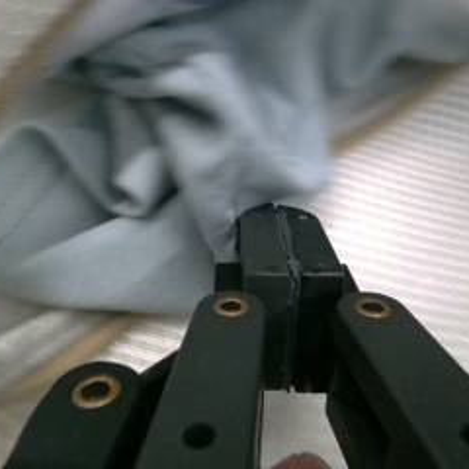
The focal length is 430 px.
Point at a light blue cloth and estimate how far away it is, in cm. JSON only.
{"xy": [127, 206], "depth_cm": 11.9}
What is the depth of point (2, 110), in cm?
12.2
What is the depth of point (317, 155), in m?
0.12
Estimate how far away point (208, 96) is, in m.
0.10
